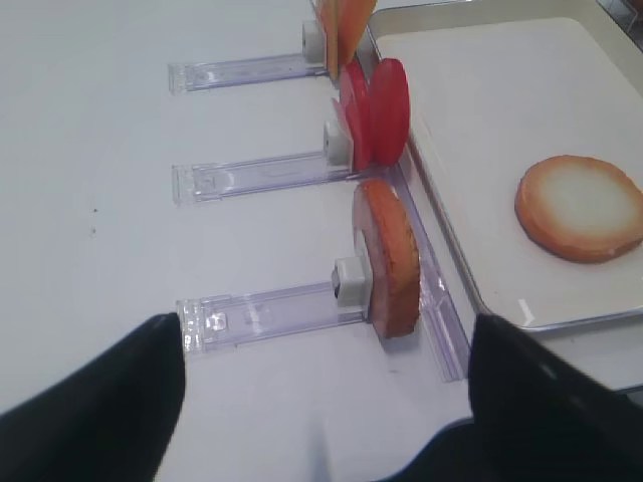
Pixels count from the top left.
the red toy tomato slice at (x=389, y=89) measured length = 8 cm
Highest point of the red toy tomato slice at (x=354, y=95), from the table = 8 cm
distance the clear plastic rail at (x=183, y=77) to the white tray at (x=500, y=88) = 31 cm
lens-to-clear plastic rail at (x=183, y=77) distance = 49 cm
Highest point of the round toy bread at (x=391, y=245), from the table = 10 cm
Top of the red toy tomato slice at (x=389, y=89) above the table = 9 cm
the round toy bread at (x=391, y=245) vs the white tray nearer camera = the round toy bread
